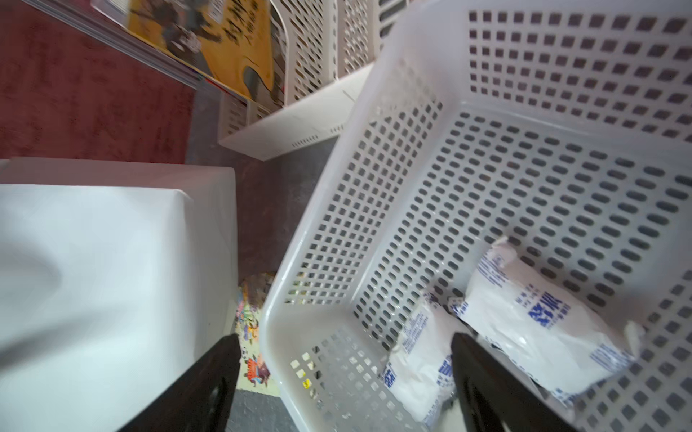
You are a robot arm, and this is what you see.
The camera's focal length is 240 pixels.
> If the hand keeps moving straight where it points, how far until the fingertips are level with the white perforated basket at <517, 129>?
17.4 cm
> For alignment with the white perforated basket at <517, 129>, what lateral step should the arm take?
16.3 cm right
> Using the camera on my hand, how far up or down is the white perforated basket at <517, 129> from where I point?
5.1 cm up
